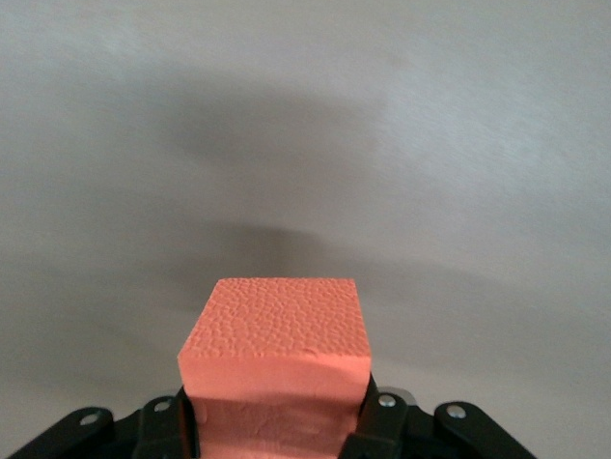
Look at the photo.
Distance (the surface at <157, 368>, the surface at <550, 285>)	28.5 cm
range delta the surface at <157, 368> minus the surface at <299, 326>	15.4 cm
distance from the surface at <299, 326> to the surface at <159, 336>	18.7 cm
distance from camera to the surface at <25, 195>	25.8 cm
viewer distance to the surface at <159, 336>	27.9 cm
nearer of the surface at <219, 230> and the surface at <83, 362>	the surface at <219, 230>
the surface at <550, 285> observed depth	23.7 cm
